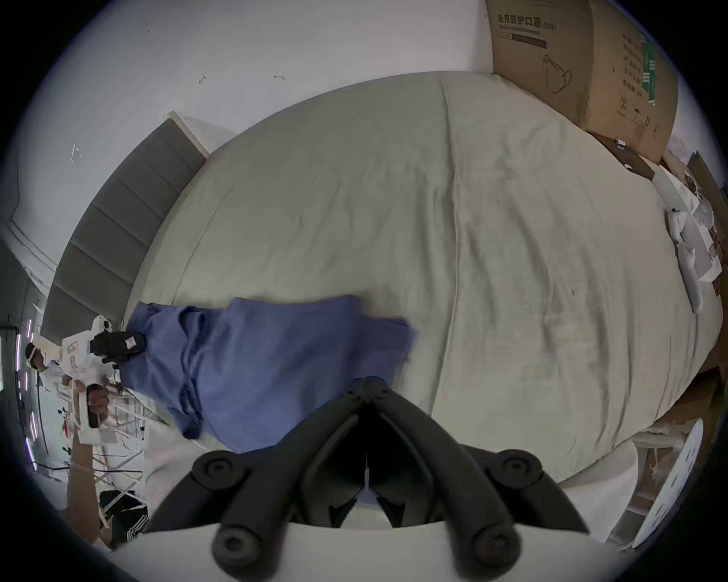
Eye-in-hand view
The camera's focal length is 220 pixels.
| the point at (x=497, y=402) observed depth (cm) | 13.5 |
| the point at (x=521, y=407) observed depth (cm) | 12.6 |
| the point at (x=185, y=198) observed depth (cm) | 58.9 |
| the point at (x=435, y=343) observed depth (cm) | 16.9 |
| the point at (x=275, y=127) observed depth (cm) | 56.8 |
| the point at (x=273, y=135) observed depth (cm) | 52.1 |
